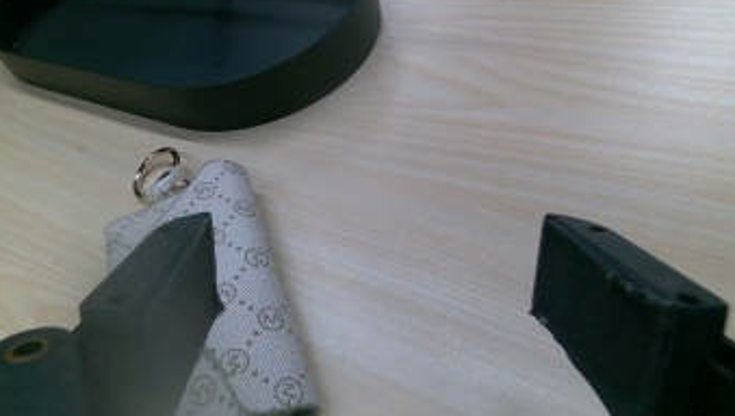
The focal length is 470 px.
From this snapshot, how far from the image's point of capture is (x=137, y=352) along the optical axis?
6.5 cm

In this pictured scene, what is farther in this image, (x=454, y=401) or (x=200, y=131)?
(x=200, y=131)

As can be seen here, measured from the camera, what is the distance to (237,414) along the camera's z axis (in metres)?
0.133

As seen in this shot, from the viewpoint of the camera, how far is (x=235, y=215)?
173 millimetres

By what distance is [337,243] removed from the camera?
186mm

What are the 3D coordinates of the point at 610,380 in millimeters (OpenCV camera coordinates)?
(39, 28, 78)

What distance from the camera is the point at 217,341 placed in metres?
0.140

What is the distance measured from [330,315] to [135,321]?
11.0 cm

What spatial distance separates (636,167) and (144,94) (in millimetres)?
223

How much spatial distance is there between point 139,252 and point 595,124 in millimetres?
183

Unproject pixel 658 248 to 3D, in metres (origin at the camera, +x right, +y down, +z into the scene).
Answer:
(0.097, 0.014, 0.165)

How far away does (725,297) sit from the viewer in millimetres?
152

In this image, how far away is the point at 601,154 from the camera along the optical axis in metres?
0.190

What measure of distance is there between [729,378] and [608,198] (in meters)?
0.123

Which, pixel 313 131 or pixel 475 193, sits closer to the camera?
pixel 475 193

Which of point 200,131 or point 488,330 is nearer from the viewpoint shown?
point 488,330

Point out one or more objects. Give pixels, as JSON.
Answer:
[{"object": "patterned key pouch", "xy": [222, 310]}]

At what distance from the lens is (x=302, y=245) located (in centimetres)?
18.9
